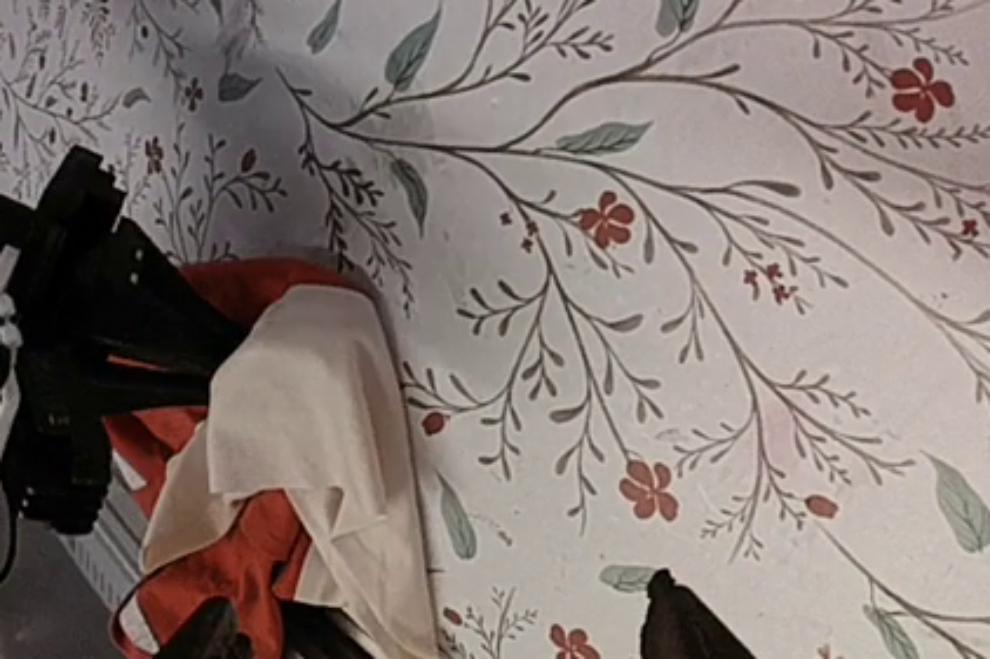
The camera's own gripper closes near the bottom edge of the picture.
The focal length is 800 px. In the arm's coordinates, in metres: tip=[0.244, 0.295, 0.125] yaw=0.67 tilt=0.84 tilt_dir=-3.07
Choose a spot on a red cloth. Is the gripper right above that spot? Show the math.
Red cloth: at (256, 561)
Going straight down, the gripper lands at: (769, 426)
Offset right in the image ~ -0.202 m
Offset up in the image ~ -0.089 m
Image right, in the arm's axes = (cos(yaw), sin(yaw)) = (cos(0.67), sin(0.67)) = (0.784, 0.621)
Image up, in the arm's axes = (-sin(yaw), cos(yaw)) = (-0.621, 0.784)
Move = offset right * image right + offset up * image up = -0.202 * (0.784, 0.621) + (-0.089) * (-0.621, 0.784) = (-0.103, -0.195) m
New position = tip + move = (0.244, 0.295) + (-0.103, -0.195) = (0.141, 0.100) m
Length of the move = sqrt((-0.103)**2 + (-0.195)**2) = 0.221 m
Lined up (within 0.02 m)? 0.221 >= 0.02, so no
